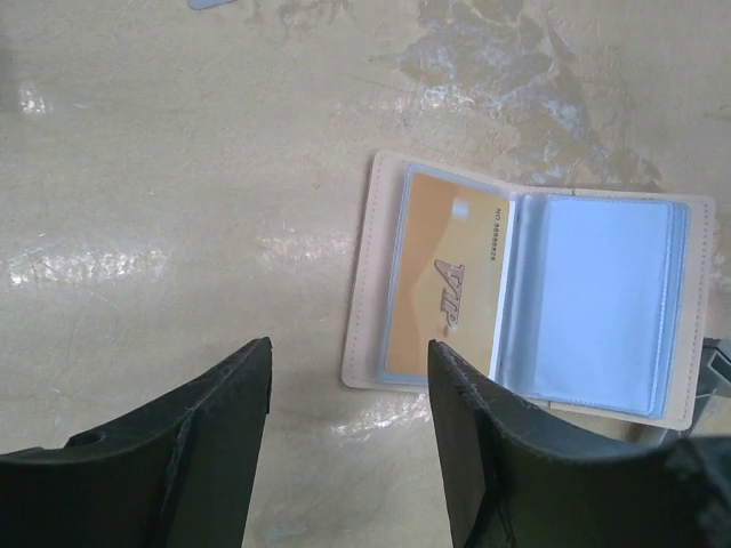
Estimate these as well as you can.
what is distance of the spot at pixel (452, 281) to the camera
20.7 cm
Which is nearer to the camera, would you say: the spot at pixel (275, 357) or the spot at pixel (484, 146)?
the spot at pixel (275, 357)
Tell me the distance from the camera to the spot at pixel (252, 113).
18.7 cm
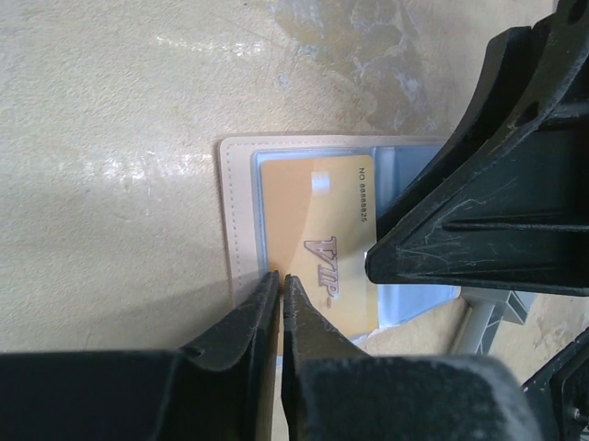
what is distance of the spot at pixel (74, 43) to the camera
11.3 cm
Which is nearer to the camera, would you say: the spot at pixel (445, 90) or the spot at pixel (483, 247)?
the spot at pixel (483, 247)
Tell me the distance from the camera to the spot at pixel (157, 273).
13.0 cm
